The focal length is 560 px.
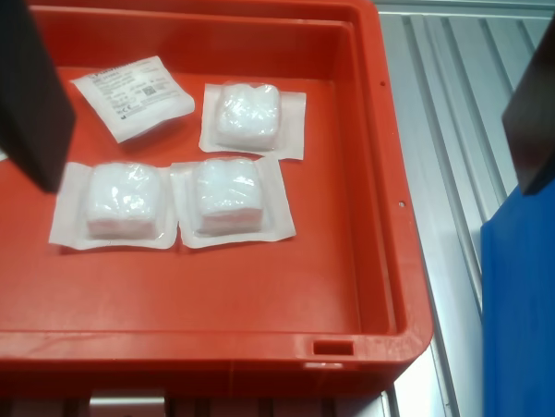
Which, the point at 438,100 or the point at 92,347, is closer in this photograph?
the point at 92,347

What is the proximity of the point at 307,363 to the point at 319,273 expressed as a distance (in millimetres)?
114

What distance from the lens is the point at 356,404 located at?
14.24 inches

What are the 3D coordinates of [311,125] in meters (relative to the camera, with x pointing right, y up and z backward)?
(0.029, 0.071, -0.477)

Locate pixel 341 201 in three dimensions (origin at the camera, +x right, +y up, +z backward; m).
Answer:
(0.050, 0.006, -0.440)

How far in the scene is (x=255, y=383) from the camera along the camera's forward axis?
0.328m

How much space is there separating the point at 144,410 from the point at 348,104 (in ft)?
0.887

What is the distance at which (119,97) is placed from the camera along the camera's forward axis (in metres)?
0.435

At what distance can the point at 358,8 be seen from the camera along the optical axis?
446 mm

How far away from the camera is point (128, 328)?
37.1 centimetres

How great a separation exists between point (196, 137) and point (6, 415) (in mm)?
237

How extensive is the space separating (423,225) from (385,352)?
161 millimetres

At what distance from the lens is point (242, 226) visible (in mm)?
408

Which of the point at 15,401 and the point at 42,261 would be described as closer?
the point at 15,401

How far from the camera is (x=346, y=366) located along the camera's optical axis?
0.303 metres

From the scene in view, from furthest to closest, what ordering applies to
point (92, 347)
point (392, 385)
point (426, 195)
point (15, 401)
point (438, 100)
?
point (438, 100)
point (426, 195)
point (392, 385)
point (15, 401)
point (92, 347)

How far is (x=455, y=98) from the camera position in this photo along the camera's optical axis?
0.513 m

